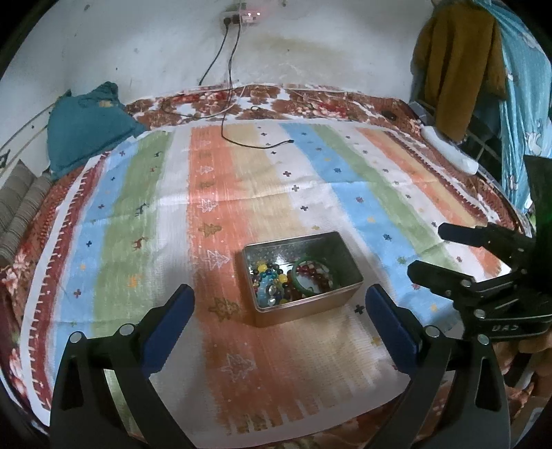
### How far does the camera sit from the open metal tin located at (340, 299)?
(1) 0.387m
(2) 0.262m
2

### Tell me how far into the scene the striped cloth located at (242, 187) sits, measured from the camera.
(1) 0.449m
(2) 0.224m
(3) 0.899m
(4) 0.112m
1

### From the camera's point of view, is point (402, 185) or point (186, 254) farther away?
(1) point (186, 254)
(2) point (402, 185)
2

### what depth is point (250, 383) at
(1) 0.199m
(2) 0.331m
1

